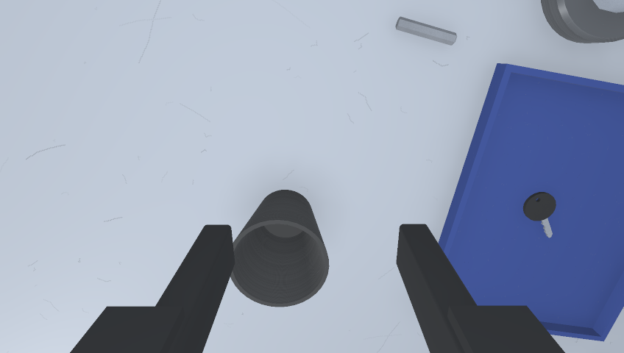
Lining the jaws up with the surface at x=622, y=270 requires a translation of 30.2 cm to the right and 11.9 cm down.
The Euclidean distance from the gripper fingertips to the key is 25.3 cm.
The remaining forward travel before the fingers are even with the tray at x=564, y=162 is 14.6 cm.
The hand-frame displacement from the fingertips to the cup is 3.0 cm to the left, 8.2 cm down and 11.7 cm forward.
